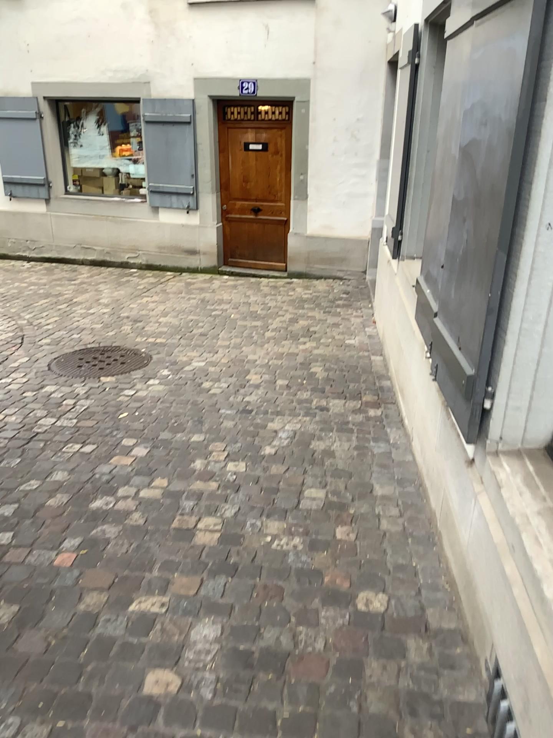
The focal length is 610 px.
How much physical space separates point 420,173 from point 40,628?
342cm

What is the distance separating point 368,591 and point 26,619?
112cm

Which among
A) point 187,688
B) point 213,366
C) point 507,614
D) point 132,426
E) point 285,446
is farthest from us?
point 213,366

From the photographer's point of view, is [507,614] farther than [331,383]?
No

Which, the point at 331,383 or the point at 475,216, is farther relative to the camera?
the point at 331,383

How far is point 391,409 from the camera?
358 centimetres

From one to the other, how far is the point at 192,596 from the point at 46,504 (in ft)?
3.06

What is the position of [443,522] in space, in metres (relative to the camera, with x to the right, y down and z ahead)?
(0.61, 0.59, 2.23)

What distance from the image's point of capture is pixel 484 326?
1.86m

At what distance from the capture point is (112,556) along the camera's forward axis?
7.47 ft

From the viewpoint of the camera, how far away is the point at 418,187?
412cm

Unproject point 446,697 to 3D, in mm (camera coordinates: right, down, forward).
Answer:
(459, 902, 1642)

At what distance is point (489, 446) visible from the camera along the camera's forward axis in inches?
72.2

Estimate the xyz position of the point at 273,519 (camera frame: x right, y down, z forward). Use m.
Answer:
(-0.01, 0.64, 2.50)

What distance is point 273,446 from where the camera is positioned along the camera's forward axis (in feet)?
10.4

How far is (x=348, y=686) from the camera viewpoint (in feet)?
5.52

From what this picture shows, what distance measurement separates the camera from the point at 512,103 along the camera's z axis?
5.18 feet

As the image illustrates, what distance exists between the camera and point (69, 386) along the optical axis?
4.03 m

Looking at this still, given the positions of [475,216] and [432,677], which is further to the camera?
[475,216]

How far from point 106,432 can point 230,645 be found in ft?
5.83

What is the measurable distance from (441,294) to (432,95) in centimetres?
211

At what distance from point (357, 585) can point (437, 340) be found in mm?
945

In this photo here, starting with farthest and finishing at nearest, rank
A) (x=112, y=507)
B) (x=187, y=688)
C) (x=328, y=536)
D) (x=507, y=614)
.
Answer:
(x=112, y=507) > (x=328, y=536) > (x=187, y=688) > (x=507, y=614)
